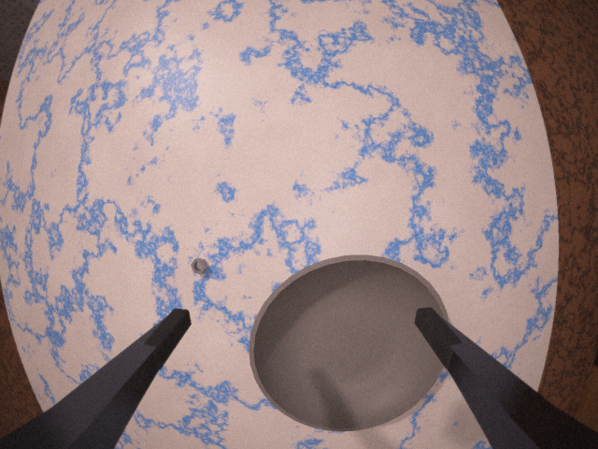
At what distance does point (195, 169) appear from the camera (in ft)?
0.570

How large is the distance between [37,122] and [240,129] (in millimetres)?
254

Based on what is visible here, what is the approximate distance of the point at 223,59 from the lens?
0.561ft

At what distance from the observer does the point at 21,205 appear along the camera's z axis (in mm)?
190

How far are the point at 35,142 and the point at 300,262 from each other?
30.8 centimetres

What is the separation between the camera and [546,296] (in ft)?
0.517

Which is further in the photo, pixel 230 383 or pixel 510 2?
pixel 510 2

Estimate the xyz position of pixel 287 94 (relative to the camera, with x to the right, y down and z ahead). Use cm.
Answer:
(-0.8, -8.7, 16.8)

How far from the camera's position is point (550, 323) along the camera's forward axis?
6.19 inches

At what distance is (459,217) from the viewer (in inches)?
6.40

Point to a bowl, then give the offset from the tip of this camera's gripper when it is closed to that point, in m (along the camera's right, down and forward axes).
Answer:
(346, 343), offset (0.029, 0.043, 0.071)

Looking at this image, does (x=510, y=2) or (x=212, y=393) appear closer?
(x=212, y=393)

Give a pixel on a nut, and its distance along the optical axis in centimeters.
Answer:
[196, 268], 17.2 centimeters

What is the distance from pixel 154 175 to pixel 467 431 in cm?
34.2

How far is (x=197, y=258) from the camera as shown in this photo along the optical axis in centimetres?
17.1

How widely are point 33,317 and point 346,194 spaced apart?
1.167ft

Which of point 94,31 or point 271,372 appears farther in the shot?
point 94,31

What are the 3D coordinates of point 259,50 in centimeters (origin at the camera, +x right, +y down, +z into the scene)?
(-2.9, -12.7, 16.9)

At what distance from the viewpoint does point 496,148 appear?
0.159m
